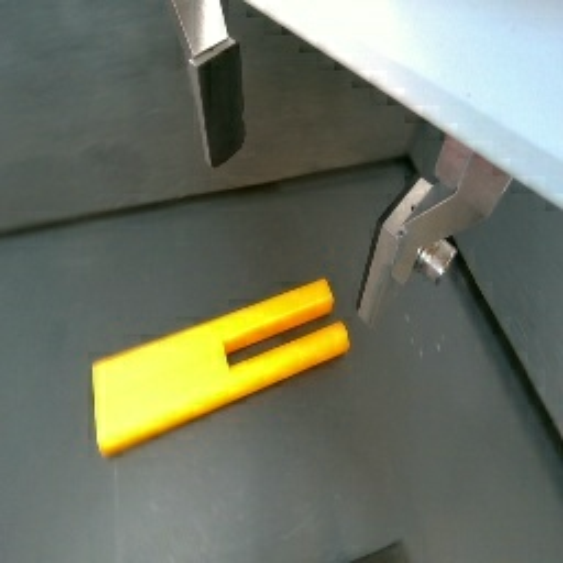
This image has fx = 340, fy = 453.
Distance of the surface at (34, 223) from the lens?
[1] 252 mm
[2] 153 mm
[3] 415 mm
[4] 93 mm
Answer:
[1] 252 mm
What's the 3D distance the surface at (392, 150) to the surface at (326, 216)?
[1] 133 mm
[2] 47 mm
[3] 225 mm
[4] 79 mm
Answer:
[4] 79 mm
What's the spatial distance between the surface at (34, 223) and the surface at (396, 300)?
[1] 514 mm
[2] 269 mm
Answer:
[2] 269 mm
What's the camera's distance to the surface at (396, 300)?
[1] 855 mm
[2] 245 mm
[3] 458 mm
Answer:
[2] 245 mm
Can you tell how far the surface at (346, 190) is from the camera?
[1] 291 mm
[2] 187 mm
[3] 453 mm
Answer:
[1] 291 mm
